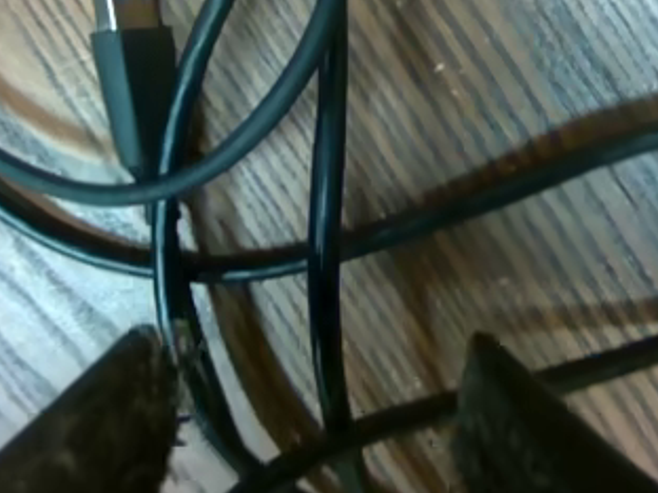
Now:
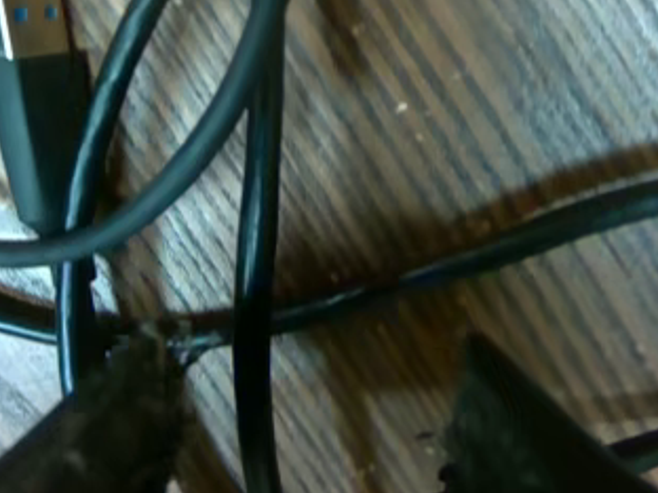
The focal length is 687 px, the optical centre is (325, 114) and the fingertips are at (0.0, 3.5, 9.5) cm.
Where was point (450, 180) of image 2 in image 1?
[481, 128]
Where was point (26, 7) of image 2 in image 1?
out of view
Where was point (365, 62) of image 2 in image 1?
[408, 29]
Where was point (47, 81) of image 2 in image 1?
[143, 50]
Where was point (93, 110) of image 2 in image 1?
[182, 73]
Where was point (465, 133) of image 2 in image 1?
[493, 88]
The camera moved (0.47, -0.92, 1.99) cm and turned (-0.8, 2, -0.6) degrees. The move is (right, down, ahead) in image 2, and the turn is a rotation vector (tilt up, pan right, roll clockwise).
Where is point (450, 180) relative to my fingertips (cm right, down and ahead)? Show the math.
In image 1: (481, 128)
Lens distortion: small
Without the rotation = (481, 128) rotated by (0.8, -2, 0.6) degrees = (456, 120)
Disparity in y = 120 − 180 = -60 px
Pixels from centre = 120 − 114 = 6 px
Depth = (focal length × move down − pixels from centre × move ahead) / disparity = (687 × (-0.92) − 6 × 1.99) / (-60) = (-632.04 − 11.94) / (-60) = -643.98 / (-60) = 10.7 cm
Right of the camera = (x − centre x) × depth / focal length = (450 − 325) × 10.7 / 687 = 1.9 cm
Down from the camera = (y − centre y) × depth / focal length = (180 − 114) × 10.7 / 687 = 1.0 cm
Offset = (right, down, depth) − fingertips = (1.9, 1.0, 10.7) − (0.0, 3.5, 9.5) = (1.9, -2.5, 1.2) cm
Between the fingers? no
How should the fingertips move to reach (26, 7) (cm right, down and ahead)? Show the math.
In image 1: out of view, so can't triangulate
Estimated depth ≈ 10.3 cm
Right of the camera = (x − centre x) × depth / focal length = (26 − 325) × 10.3 / 687 = -4.5 cm
Down from the camera = (y − centre y) × depth / focal length = (7 − 114) × 10.3 / 687 = -1.6 cm
Offset = (right, down, depth) − fingertips = (-4.5, -1.6, 10.3) − (0.0, 3.5, 9.5) = (-4.5, -5.1, 0.8) cm
Between the fingers? no
